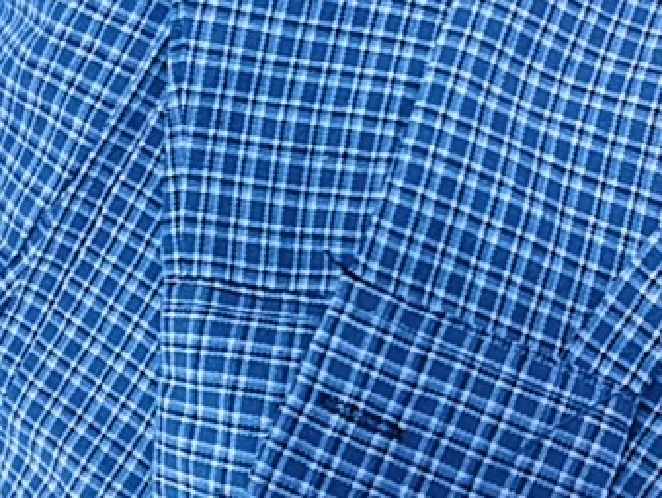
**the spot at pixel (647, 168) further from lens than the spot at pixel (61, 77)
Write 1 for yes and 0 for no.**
0

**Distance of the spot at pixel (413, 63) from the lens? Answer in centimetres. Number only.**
13.5

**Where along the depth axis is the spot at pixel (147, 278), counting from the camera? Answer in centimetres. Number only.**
14.8

